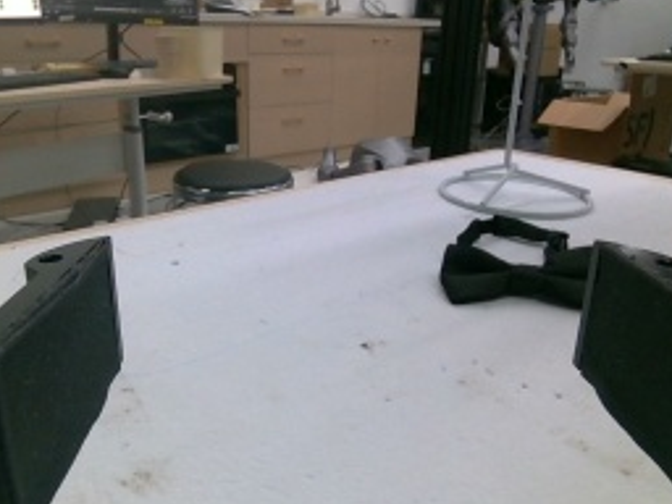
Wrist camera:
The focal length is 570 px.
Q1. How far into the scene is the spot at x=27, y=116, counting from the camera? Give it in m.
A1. Roughly 2.228 metres.

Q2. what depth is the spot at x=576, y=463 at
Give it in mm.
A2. The spot at x=576, y=463 sits about 217 millimetres away.

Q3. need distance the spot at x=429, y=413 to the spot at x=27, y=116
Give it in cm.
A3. roughly 245.7 centimetres

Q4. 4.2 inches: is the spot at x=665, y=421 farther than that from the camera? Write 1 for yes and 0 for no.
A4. 0

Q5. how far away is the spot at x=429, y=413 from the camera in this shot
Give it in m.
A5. 0.240 metres.

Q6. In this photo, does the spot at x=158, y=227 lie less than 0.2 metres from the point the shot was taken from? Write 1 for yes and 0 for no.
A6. 0

